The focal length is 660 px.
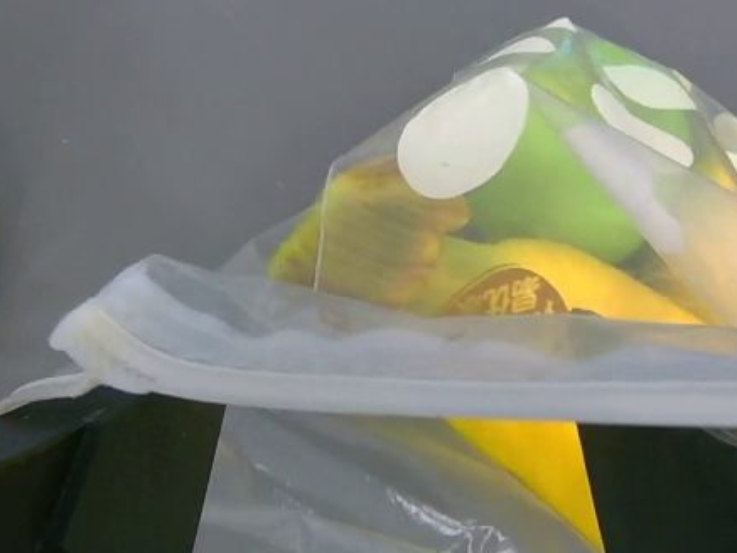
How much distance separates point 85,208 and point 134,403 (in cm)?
20.9

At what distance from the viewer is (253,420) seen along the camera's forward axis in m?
0.262

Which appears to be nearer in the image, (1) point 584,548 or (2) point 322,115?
(1) point 584,548

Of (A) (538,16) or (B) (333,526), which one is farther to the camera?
(A) (538,16)

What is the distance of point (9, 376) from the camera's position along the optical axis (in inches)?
10.71

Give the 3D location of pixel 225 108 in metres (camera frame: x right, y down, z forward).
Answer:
(-0.063, -0.073, 0.286)

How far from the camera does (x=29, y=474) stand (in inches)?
2.88

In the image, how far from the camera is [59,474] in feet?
0.260

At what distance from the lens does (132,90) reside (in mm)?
292

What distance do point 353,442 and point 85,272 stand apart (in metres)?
0.132

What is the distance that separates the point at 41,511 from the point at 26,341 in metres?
0.224

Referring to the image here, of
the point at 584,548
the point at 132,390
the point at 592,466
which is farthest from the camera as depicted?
the point at 584,548

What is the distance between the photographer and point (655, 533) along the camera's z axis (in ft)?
0.319

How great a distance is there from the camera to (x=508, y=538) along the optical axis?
24.6cm

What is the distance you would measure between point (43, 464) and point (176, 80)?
0.246 meters

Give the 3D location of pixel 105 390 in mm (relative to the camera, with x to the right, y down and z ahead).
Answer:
(-40, 17, 101)

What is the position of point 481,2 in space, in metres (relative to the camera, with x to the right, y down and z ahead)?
(0.050, -0.122, 0.286)

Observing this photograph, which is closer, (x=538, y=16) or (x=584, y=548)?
(x=584, y=548)

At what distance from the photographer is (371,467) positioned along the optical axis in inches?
10.07

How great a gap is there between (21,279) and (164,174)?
0.073 metres

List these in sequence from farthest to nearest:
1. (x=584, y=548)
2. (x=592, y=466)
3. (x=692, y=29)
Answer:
(x=692, y=29) > (x=584, y=548) > (x=592, y=466)

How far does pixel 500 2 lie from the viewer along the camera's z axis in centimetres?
28.5

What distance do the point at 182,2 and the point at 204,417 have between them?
231 mm
